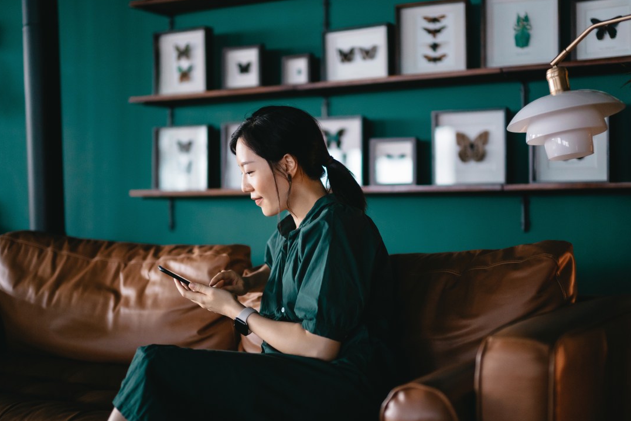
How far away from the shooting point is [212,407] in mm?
1269

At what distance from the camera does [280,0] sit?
292cm

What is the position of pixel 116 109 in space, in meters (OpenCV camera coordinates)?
(-1.10, -0.56, 3.33)

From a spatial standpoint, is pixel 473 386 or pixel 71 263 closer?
pixel 473 386

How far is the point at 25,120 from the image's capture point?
343 centimetres

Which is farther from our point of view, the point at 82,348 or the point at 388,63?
the point at 388,63

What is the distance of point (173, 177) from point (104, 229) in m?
0.60

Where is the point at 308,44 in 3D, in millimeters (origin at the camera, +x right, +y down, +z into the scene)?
(-33, -795, 2867)

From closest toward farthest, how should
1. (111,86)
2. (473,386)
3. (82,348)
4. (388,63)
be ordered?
(473,386) < (82,348) < (388,63) < (111,86)

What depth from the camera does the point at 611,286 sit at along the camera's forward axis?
2.36 meters

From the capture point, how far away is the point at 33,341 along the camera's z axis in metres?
2.26

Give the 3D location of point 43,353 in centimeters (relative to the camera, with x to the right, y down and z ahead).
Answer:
(-101, 53, 226)

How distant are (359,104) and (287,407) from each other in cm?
176

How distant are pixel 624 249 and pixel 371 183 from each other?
1.05 meters

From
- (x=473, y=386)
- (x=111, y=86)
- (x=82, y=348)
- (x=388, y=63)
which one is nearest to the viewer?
(x=473, y=386)

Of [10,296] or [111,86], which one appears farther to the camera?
[111,86]

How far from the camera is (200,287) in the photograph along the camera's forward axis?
156 centimetres

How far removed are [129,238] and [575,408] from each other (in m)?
2.64

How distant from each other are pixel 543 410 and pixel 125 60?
2903 mm

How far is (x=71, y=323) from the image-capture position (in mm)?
2210

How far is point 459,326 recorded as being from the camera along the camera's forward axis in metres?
1.66

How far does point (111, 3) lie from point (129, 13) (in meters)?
0.14

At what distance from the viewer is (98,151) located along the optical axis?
3.38m
